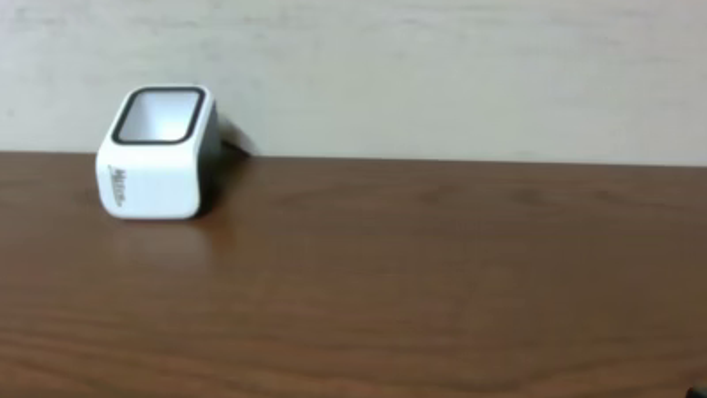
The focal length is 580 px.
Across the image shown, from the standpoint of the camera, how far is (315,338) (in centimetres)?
36.0

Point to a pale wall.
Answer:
(524,30)

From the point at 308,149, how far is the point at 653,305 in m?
0.374

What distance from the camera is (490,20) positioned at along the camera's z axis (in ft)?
1.788

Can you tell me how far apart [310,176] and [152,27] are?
0.699 ft

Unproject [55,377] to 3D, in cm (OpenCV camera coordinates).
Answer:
(-17.6, 10.6, 33.9)

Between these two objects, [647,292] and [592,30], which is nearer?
[647,292]

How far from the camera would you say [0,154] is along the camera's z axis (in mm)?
656

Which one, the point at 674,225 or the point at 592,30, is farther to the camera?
the point at 592,30

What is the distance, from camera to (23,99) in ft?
2.102

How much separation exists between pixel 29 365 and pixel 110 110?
34.9 centimetres

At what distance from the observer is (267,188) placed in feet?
1.844

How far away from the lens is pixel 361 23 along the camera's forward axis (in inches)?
22.08

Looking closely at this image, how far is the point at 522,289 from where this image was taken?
0.401m

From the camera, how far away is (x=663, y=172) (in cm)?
57.0

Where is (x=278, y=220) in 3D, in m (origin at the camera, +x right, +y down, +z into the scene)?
(-0.065, 0.019, 0.503)

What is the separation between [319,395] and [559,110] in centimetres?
39.4
